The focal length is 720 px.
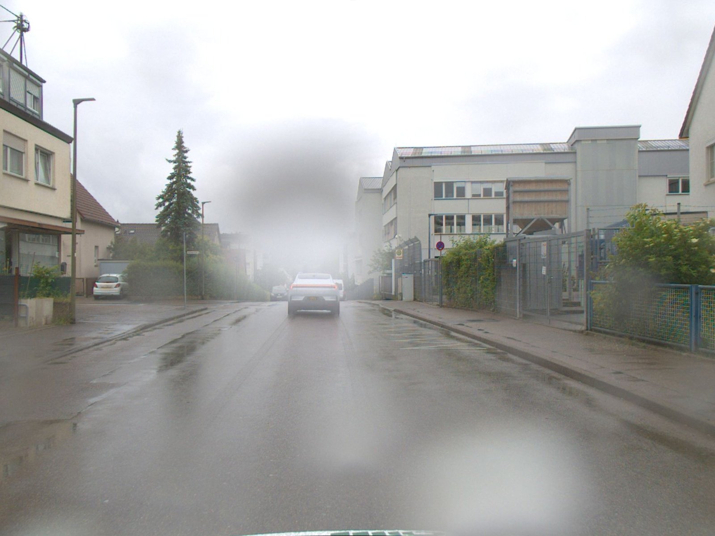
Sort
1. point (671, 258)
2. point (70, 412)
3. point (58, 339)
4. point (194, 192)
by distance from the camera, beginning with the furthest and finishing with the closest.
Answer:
point (194, 192), point (58, 339), point (671, 258), point (70, 412)

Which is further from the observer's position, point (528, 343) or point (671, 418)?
point (528, 343)

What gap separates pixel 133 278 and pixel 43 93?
17513 mm

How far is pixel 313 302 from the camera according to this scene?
26.1 m

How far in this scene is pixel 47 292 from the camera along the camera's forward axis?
67.6ft

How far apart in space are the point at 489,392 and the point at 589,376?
5.56 feet

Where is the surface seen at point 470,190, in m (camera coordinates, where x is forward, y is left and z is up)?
(72.40, -11.29, 7.44)

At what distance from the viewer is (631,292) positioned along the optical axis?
557 inches

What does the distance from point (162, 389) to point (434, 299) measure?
2745 centimetres

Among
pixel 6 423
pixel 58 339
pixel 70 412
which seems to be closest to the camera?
pixel 6 423

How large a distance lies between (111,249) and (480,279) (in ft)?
122

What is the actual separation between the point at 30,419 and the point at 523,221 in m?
24.5

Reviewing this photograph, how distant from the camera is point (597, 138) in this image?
6985cm

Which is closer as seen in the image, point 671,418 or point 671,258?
point 671,418

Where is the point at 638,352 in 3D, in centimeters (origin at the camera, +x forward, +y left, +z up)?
(1243, -482, -138)

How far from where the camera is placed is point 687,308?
505 inches

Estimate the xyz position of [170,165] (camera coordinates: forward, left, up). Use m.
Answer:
(49.72, 12.90, 6.77)

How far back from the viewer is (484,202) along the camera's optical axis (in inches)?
2840

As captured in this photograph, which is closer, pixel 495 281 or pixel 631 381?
pixel 631 381

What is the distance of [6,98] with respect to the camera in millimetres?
25453

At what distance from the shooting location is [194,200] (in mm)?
50407

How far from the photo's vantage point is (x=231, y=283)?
5853cm

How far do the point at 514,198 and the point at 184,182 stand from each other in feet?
92.7
